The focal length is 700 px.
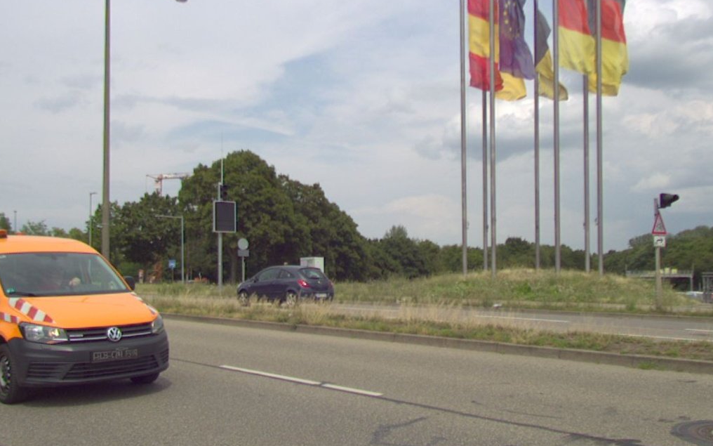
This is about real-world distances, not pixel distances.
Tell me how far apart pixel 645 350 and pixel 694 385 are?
1.50 m

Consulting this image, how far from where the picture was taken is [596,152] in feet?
137

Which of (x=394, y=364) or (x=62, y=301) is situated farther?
(x=394, y=364)

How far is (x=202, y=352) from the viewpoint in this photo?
1111 centimetres

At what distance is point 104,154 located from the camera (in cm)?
2113

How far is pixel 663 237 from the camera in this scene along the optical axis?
71.6 ft

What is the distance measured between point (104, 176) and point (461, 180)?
2706cm

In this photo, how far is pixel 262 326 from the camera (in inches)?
562

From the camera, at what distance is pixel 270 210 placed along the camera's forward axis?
60857 millimetres

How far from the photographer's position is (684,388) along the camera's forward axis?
7628 millimetres

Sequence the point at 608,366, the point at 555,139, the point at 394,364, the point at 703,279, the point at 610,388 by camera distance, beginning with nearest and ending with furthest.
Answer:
the point at 610,388
the point at 608,366
the point at 394,364
the point at 703,279
the point at 555,139

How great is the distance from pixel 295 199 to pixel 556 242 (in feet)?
133

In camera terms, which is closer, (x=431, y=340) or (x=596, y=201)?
(x=431, y=340)

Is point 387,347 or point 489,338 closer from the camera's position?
point 489,338

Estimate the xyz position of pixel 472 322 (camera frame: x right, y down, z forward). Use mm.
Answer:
(1872, 1564, 11369)

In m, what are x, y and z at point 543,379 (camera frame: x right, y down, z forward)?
(2.21, 1.80, 8.34)

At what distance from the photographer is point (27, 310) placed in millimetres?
7957

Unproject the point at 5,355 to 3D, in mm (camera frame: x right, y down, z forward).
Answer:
(-3907, 1421, 7507)

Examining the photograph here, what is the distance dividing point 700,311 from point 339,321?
12.0m

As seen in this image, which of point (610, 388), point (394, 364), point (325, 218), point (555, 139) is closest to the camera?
point (610, 388)

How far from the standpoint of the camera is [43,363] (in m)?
7.67

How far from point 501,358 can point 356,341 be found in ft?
9.88

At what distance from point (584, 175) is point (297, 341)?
36.3 metres
